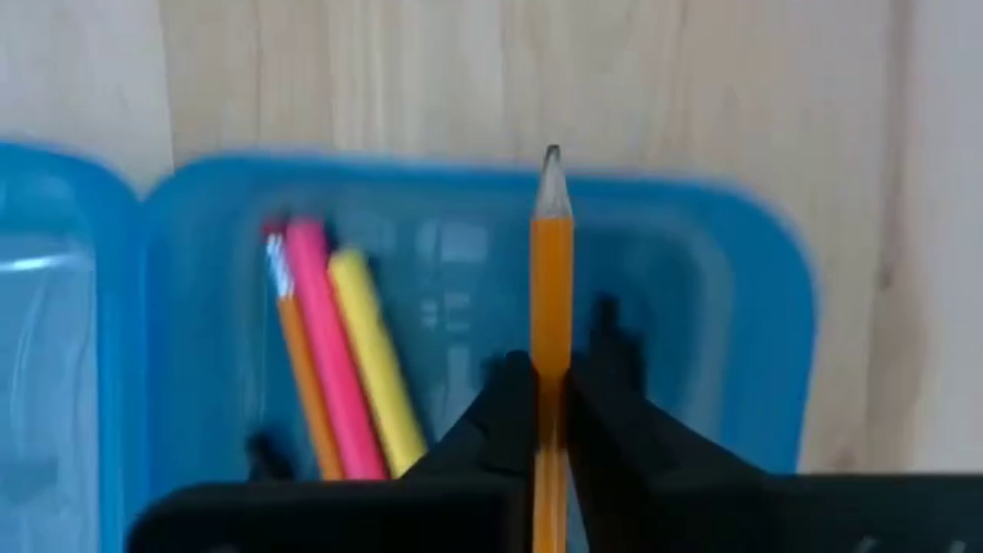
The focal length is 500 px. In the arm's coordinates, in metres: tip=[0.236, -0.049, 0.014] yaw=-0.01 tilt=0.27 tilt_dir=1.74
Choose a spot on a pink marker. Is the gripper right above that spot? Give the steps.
Pink marker: pixel (329, 346)
Going straight down, the gripper lands at: (538, 350)
Error right in the picture: about -0.051 m
Error up in the picture: about 0.002 m
Picture right, in the arm's axes = (cos(yaw), sin(yaw)) = (cos(-0.01), sin(-0.01)) = (1.000, -0.010)
Picture up, in the arm's axes = (-sin(yaw), cos(yaw)) = (0.010, 1.000)
Move = error right * picture right + error up * picture up = -0.051 * (1.000, -0.010) + 0.002 * (0.010, 1.000) = (-0.051, 0.003) m
Goal = tip + move = (0.236, -0.049) + (-0.051, 0.003) = (0.185, -0.046) m
Distance to move = sqrt((-0.051)^2 + 0.003^2) = 0.051 m
Lined up (within 0.02 m)? 0.051 >= 0.02, so no
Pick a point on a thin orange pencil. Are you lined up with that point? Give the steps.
Thin orange pencil: pixel (552, 277)
Going straight down, the gripper lands at: (538, 350)
Error right in the picture: about 0.001 m
Error up in the picture: about 0.022 m
Picture right, in the arm's axes = (cos(yaw), sin(yaw)) = (cos(-0.01), sin(-0.01)) = (1.000, -0.010)
Picture up, in the arm's axes = (-sin(yaw), cos(yaw)) = (0.010, 1.000)
Move = error right * picture right + error up * picture up = 0.001 * (1.000, -0.010) + 0.022 * (0.010, 1.000) = (0.001, 0.022) m
Goal = tip + move = (0.236, -0.049) + (0.001, 0.022) = (0.237, -0.027) m
Distance to move = sqrt(0.001^2 + 0.022^2) = 0.022 m
Lined up (within 0.02 m)? 0.022 >= 0.02, so no
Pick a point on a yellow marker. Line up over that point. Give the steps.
Yellow marker: pixel (374, 354)
Going straight down, the gripper lands at: (538, 350)
Error right in the picture: about -0.041 m
Error up in the picture: about 0.001 m
Picture right, in the arm's axes = (cos(yaw), sin(yaw)) = (cos(-0.01), sin(-0.01)) = (1.000, -0.010)
Picture up, in the arm's axes = (-sin(yaw), cos(yaw)) = (0.010, 1.000)
Move = error right * picture right + error up * picture up = -0.041 * (1.000, -0.010) + 0.001 * (0.010, 1.000) = (-0.041, 0.001) m
Goal = tip + move = (0.236, -0.049) + (-0.041, 0.001) = (0.195, -0.048) m
Distance to move = sqrt((-0.041)^2 + 0.001^2) = 0.041 m
Lined up before the move (within 0.02 m)? 0.041 >= 0.02, so no
